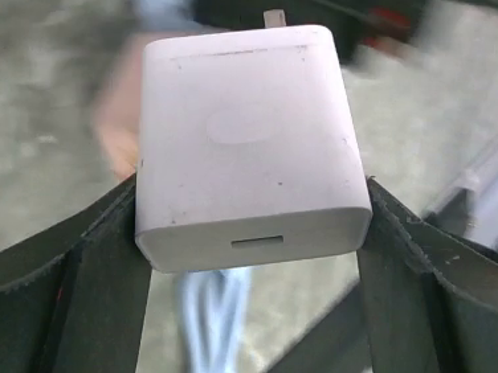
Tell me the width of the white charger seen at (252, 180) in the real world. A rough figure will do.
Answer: 5 cm
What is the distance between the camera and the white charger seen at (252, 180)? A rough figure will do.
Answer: 11 cm
